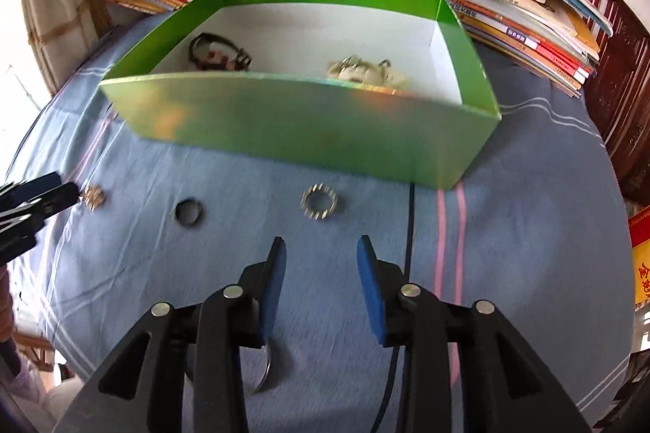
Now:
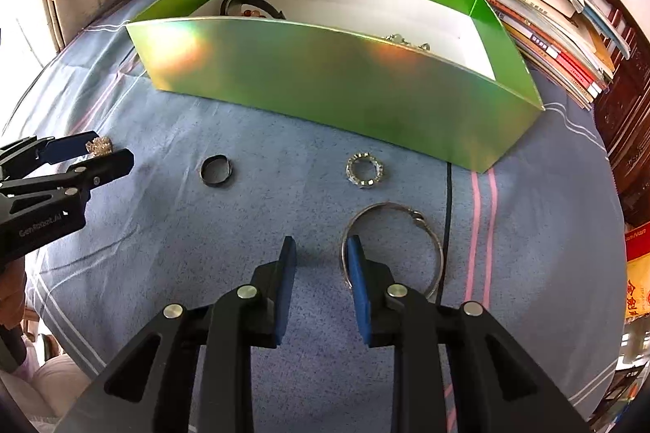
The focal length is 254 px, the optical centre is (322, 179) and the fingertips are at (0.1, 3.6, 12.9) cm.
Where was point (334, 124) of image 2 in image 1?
[293, 160]
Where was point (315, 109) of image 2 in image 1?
[276, 147]
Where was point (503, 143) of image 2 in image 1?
[464, 157]
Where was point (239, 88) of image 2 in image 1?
[208, 133]
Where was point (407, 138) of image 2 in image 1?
[367, 165]
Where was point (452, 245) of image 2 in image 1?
[415, 270]
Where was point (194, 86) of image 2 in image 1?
[168, 135]
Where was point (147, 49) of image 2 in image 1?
[123, 105]
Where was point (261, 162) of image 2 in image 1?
[227, 202]
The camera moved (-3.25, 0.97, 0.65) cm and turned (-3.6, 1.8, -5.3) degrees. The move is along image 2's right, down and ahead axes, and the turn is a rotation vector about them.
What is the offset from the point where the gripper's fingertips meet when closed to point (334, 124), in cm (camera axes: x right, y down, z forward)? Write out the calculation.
Same point in image 1: (293, 160)
Lens distortion: small
Without the rotation = (293, 160) rotated by (3.6, -1.8, 5.3) degrees = (287, 141)
Parallax in x = 287 − 334 = -47 px
Pixels from centre = 287 − 322 = -35 px
Depth = (focal length × move right − pixels from centre × move ahead) / parallax = (254 × (-3.25) − (-35) × 0.65) / (-47) = (-825.5 − (-22.75)) / (-47) = -802.75 / (-47) = 17.1 cm
Right of the camera = (x − centre x) × depth / focal length = (334 − 322) × 17.1 / 254 = 0.8 cm
Down from the camera = (y − centre y) × depth / focal length = (124 − 179) × 17.1 / 254 = -3.7 cm
Offset = (right, down, depth) − fingertips = (0.8, -3.7, 17.1) − (0.1, 3.6, 12.9) = (0.7, -7.3, 4.2) cm
Between the fingers? no
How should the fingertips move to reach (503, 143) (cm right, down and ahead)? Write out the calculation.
Same point in image 1: (464, 157)
Lens distortion: too large to triangulate
Estimated depth ≈ 12.4 cm
Right of the camera ≈ 11.0 cm
Down from the camera ≈ -2.2 cm
Offset = (right, down, depth) − fingertips = (11.0, -2.2, 12.4) − (0.1, 3.6, 12.9) = (10.9, -5.8, -0.5) cm
Between the fingers? no
